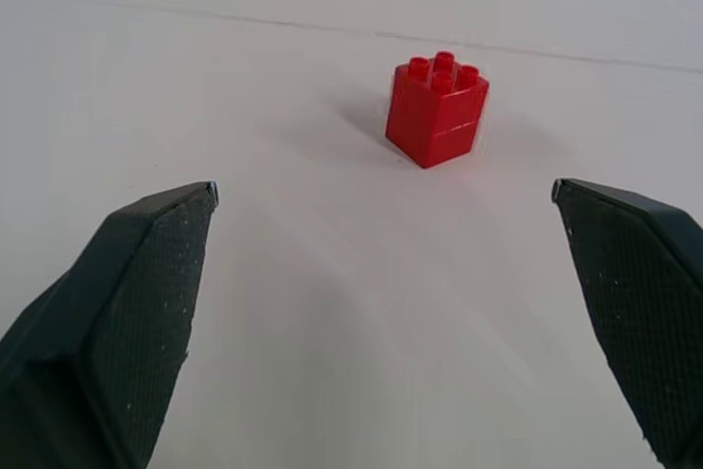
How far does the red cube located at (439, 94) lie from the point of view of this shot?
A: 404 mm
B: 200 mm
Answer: B
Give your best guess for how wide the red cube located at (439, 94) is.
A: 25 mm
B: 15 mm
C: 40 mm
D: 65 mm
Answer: C
